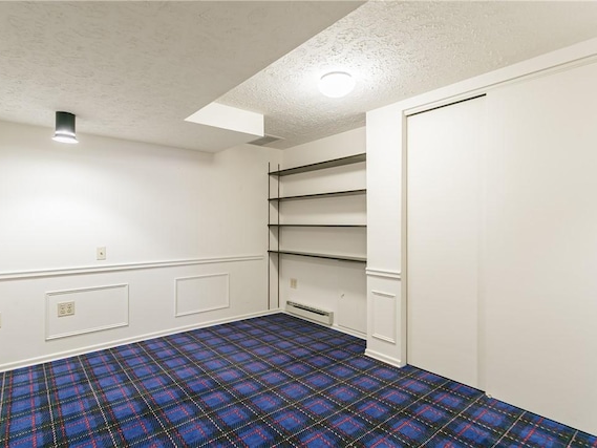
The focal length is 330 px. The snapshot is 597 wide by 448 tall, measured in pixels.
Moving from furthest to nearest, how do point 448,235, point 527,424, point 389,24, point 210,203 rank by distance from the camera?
point 210,203 → point 448,235 → point 527,424 → point 389,24

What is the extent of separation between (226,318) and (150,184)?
1894 millimetres

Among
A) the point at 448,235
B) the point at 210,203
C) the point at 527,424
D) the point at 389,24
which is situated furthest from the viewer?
the point at 210,203

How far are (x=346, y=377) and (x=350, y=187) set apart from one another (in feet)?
6.73

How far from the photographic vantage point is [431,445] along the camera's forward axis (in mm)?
1930

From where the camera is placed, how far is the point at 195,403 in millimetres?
2312

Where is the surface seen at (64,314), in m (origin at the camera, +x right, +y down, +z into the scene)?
(-2.21, 0.85, 3.04)

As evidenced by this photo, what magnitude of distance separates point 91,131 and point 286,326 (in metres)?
2.98

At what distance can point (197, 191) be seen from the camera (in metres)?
3.94

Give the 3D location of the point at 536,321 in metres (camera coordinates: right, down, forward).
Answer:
(1.57, 0.65, 2.25)

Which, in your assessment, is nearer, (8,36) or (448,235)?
(8,36)

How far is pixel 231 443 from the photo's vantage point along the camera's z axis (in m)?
1.91

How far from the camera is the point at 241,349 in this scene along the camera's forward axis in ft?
10.8

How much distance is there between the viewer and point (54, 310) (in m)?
2.98

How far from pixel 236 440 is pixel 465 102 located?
287 centimetres

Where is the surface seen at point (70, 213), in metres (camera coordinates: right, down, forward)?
(-2.18, -0.10, 3.07)

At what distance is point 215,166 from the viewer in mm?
4100

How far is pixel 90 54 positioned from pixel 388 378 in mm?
2985

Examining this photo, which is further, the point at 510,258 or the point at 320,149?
the point at 320,149

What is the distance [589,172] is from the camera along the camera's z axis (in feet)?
6.70

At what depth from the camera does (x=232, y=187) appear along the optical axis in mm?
4267

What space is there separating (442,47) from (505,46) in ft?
1.26

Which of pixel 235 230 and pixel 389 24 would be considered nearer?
pixel 389 24
